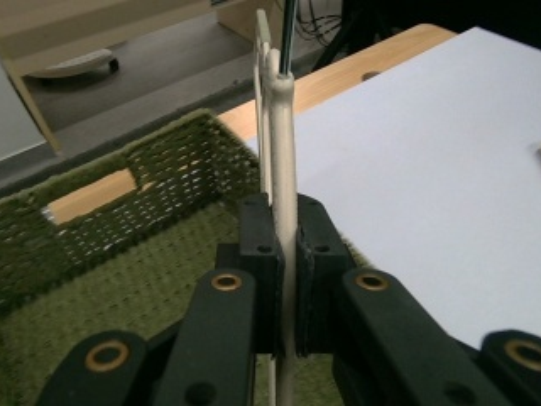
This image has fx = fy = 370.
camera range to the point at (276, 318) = 83 mm.
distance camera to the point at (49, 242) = 320 mm.
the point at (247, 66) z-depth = 1773 mm.
